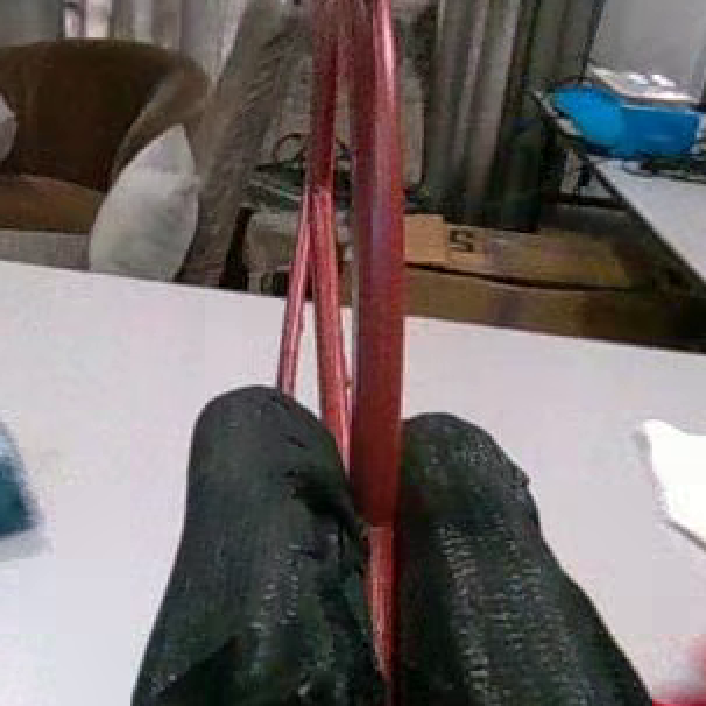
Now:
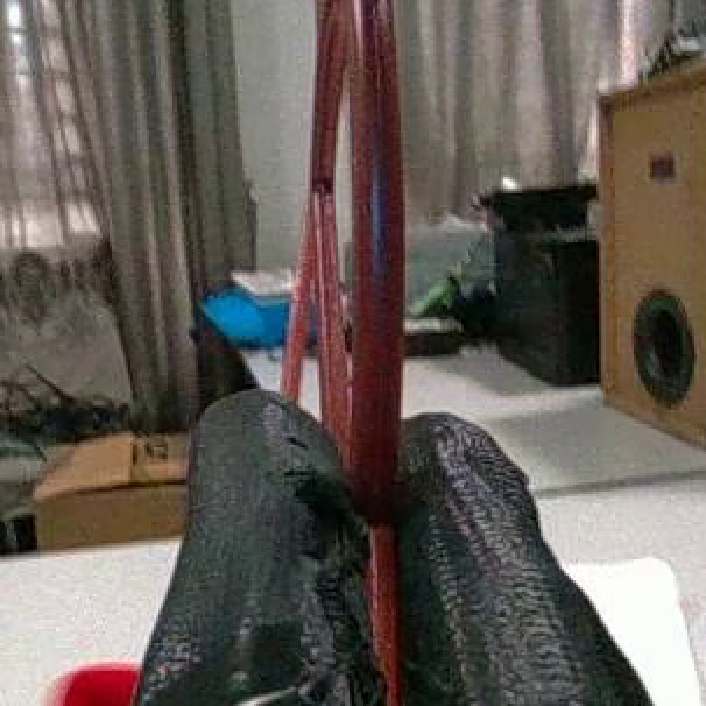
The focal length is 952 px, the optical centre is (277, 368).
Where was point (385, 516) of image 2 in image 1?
on the gripper
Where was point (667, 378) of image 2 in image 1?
out of view
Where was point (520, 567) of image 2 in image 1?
on the gripper
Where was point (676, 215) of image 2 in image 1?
out of view
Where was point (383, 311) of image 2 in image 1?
moved
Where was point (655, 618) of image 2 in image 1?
out of view
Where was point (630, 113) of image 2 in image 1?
out of view
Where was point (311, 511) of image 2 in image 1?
on the gripper
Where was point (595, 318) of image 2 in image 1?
out of view
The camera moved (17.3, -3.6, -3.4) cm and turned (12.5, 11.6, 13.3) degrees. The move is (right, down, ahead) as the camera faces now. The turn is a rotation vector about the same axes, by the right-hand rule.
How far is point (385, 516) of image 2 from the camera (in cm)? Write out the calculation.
Match in image 1: it moves with the camera, so can't triangulate
Depth by eye ≈ 8.6 cm
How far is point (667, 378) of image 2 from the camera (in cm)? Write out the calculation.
Match in image 1: out of view, so can't triangulate
Depth by eye ≈ 87.7 cm
